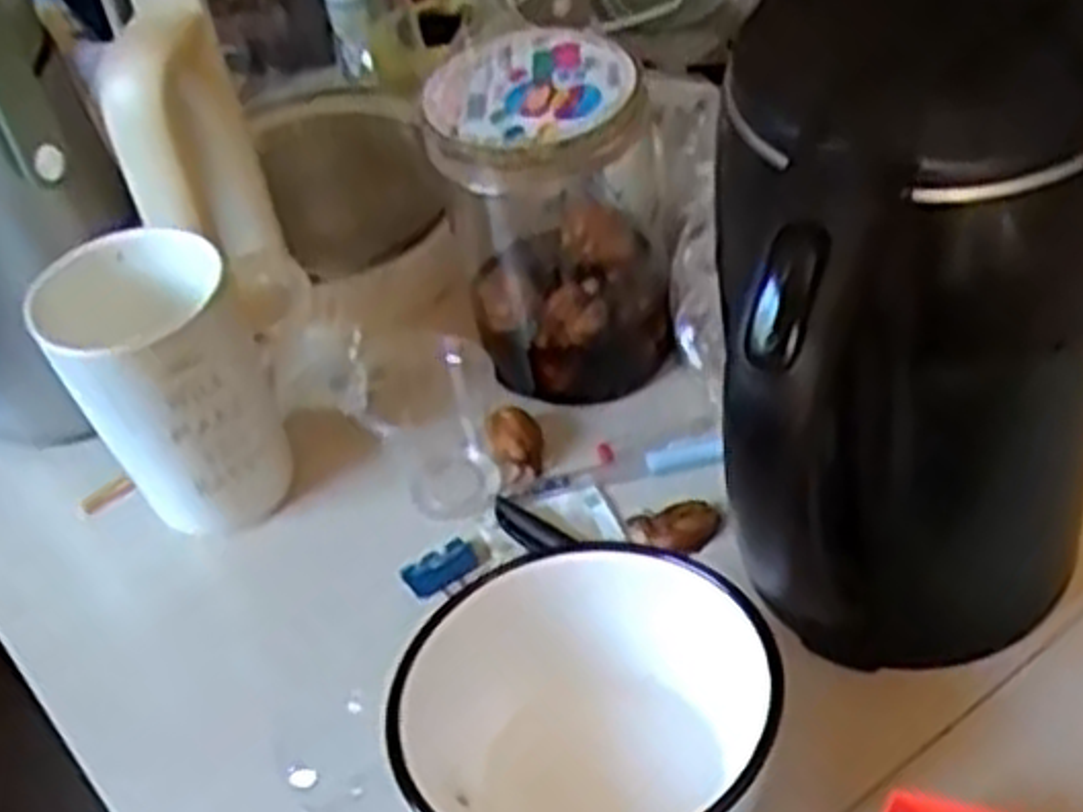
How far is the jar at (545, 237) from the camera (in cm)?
65.1
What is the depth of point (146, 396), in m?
0.580
